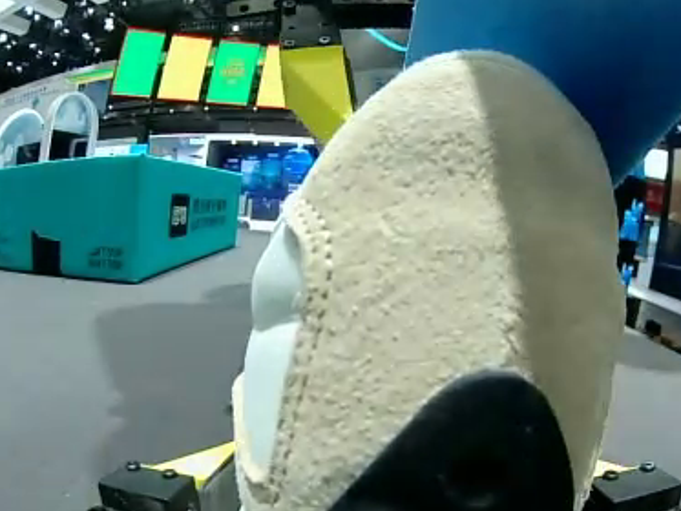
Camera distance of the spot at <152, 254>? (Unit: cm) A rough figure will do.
Its depth is about 42 centimetres.

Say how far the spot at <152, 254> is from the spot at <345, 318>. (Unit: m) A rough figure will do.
Close to 0.43 metres.

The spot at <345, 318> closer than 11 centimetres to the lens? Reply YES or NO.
YES

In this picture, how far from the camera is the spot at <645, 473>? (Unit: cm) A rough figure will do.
About 6 centimetres from the camera.

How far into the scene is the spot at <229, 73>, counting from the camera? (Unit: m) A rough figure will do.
About 5.55 metres from the camera.

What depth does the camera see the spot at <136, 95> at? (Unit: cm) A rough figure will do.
About 531 centimetres.

